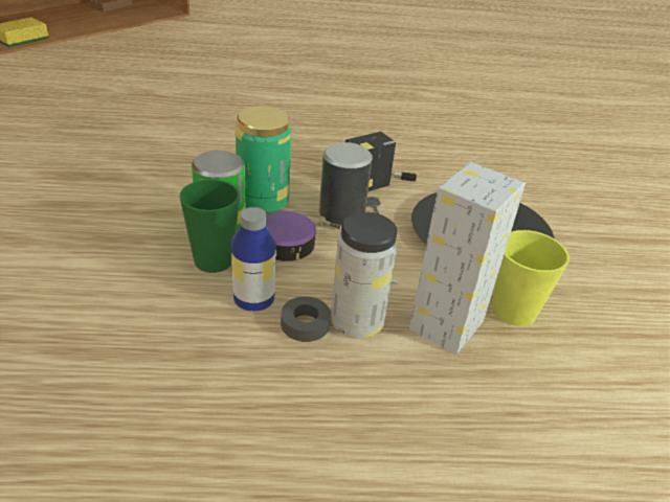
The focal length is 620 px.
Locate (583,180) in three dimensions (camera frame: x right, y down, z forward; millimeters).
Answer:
(456, -130, 1130)

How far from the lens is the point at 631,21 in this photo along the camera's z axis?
78.32 inches

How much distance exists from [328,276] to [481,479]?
1.129 ft

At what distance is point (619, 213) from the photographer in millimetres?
1047

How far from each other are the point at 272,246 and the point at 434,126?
2.098 feet

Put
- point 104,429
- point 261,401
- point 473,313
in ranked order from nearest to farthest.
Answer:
point 104,429, point 261,401, point 473,313

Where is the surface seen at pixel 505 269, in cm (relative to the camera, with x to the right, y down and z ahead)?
(21.1, 2.3, 76.4)

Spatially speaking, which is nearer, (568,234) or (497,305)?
(497,305)

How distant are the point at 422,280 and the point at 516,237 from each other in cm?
15.8

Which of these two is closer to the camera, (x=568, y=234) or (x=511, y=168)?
(x=568, y=234)

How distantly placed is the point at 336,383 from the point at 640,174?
2.605ft

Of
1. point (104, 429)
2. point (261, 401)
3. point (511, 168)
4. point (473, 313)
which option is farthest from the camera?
point (511, 168)

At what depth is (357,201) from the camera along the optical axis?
0.932 meters

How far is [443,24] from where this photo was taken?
1814mm

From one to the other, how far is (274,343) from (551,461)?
33.5cm

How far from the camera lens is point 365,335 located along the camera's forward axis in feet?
2.491

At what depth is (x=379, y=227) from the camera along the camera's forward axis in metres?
0.701

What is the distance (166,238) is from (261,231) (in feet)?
0.745

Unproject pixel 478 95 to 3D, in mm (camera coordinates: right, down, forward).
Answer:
(329, -356, 1409)

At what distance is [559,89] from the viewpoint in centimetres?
147.7

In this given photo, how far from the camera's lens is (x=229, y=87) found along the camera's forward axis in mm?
1343

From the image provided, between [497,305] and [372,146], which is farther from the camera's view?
[372,146]

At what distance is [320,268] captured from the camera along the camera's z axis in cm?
87.2
